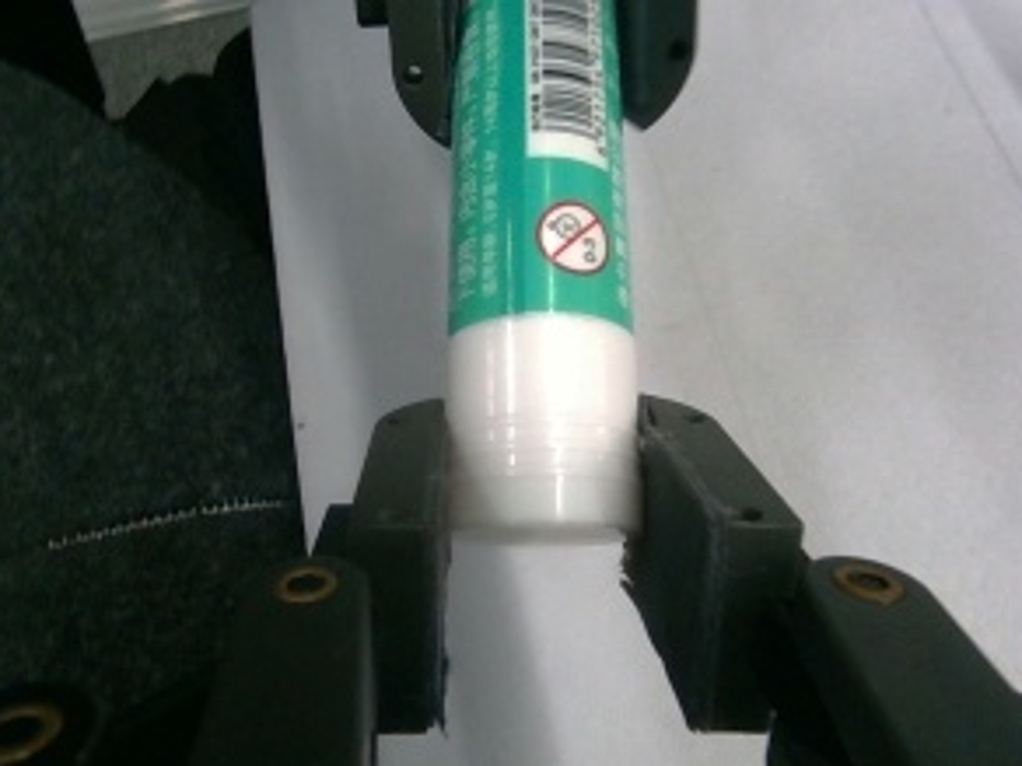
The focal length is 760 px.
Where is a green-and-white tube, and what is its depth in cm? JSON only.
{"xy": [540, 389], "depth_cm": 9.2}
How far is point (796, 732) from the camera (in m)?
0.07
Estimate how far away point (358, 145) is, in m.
0.22
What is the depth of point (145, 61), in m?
1.21
